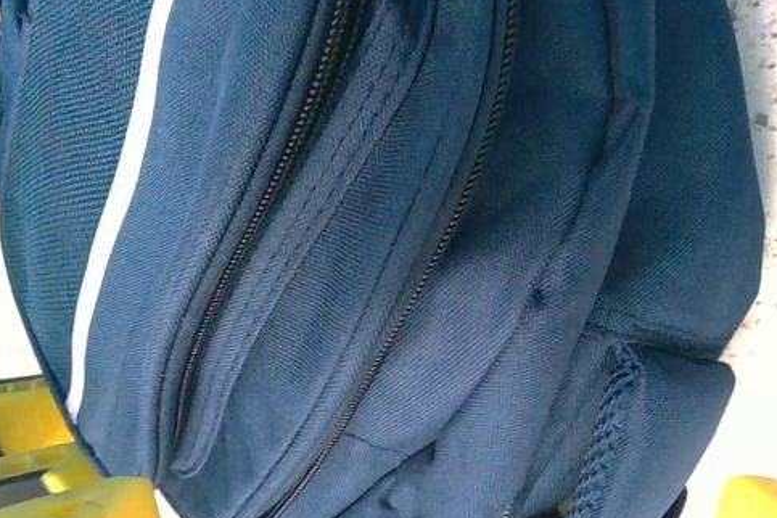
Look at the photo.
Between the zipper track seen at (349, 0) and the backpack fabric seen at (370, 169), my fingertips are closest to the backpack fabric.
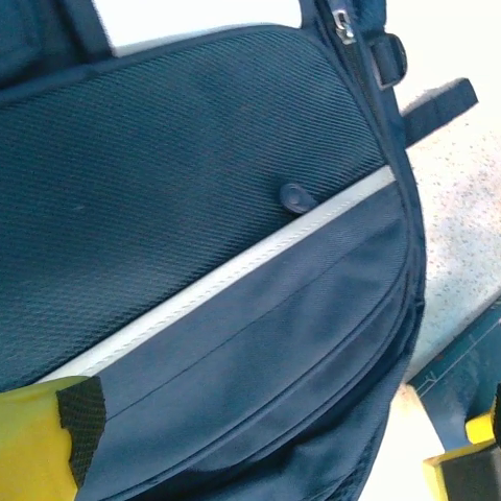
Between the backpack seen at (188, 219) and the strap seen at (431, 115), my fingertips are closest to the backpack.
